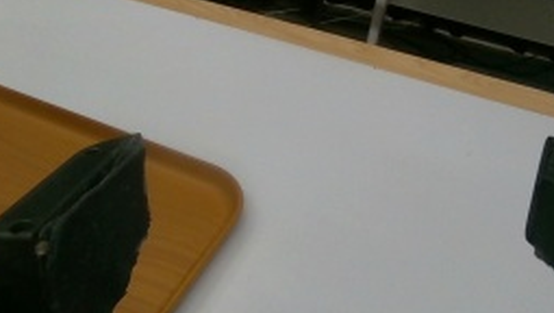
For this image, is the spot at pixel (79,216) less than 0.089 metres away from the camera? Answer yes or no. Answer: yes
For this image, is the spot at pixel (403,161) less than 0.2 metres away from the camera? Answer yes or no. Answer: no
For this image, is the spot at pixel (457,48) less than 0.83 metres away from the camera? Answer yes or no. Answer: no
